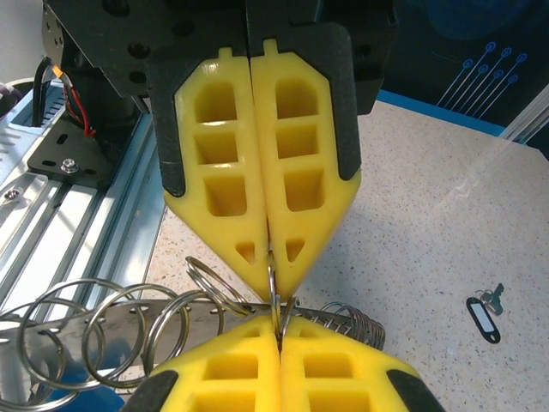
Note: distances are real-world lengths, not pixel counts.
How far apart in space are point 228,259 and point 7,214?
0.273 meters

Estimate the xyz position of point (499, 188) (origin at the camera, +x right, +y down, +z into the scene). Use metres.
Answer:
(0.368, -0.035, 0.546)

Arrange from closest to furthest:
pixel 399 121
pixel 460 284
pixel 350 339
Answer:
pixel 350 339
pixel 460 284
pixel 399 121

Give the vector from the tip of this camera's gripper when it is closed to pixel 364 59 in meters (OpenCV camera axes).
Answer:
(0.031, -0.089, 0.028)

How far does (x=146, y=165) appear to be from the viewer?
0.355m

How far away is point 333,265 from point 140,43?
27.8 centimetres

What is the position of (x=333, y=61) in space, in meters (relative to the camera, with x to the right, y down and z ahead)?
(0.015, -0.038, 0.085)

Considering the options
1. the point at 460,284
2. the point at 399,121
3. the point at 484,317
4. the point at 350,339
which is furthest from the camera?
the point at 399,121

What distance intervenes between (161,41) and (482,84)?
0.767 meters

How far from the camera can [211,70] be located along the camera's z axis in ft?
0.278

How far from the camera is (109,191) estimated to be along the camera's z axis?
0.314 metres

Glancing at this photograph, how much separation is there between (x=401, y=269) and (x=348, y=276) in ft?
0.225

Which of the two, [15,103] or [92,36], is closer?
[92,36]

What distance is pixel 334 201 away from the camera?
86 millimetres

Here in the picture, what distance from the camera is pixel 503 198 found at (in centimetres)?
52.6

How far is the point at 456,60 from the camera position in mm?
641

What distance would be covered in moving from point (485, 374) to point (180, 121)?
1.175ft

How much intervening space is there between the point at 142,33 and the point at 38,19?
1.707 ft

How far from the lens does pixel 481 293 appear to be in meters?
0.372

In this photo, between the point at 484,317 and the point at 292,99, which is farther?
the point at 484,317

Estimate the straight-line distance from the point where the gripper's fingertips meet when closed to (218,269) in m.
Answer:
0.210

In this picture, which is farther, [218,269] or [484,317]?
[484,317]

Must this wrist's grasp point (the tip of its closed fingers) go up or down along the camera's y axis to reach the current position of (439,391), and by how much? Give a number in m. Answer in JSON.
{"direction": "down", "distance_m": 0.120}

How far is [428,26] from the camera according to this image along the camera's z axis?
0.594m

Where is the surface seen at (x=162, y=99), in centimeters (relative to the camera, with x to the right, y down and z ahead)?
(-2.9, -2.8, 8.5)

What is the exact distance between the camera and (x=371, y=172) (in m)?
0.462

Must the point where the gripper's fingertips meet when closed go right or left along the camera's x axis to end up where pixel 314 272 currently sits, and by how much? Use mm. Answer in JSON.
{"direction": "right", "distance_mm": 36}
